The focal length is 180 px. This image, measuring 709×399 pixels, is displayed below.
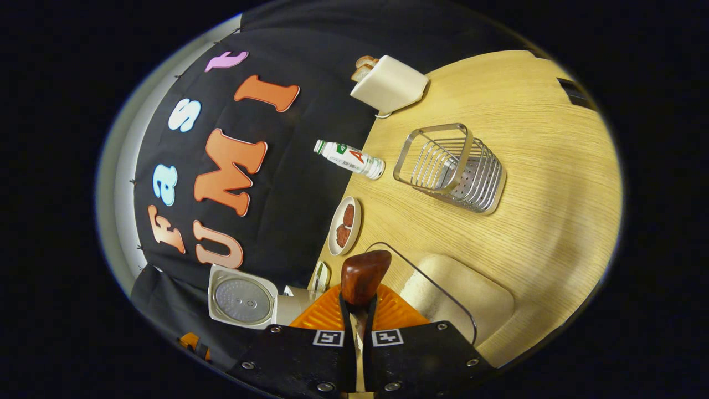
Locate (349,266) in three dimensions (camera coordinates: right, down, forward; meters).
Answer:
(-0.004, 0.038, 0.087)

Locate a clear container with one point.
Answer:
[443,293]

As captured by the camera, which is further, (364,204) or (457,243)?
(364,204)

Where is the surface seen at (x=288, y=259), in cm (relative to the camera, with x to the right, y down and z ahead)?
(-36.0, 33.2, 83.7)

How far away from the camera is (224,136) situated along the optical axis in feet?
1.819

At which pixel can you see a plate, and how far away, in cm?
(344,226), 59.1 cm

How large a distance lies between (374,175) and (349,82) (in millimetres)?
590

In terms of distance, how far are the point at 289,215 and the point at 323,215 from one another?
0.161 metres

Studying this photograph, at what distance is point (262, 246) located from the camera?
77.1cm

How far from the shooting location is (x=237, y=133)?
0.577 m

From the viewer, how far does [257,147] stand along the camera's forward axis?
630 millimetres

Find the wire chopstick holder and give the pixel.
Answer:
(451,169)

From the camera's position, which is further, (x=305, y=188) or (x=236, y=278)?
(x=305, y=188)

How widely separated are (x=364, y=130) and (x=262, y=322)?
37.50 inches

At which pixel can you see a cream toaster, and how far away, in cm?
[390, 84], 34.1 cm

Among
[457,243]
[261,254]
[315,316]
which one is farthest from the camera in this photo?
[261,254]

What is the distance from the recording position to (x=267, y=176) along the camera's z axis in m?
0.685

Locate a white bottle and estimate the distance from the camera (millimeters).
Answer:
[349,159], 428 millimeters

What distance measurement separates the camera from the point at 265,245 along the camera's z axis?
2.539 ft

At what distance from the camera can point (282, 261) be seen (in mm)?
830

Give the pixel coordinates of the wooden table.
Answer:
[554,166]

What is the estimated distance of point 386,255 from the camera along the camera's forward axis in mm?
93

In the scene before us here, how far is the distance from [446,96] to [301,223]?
0.790 meters
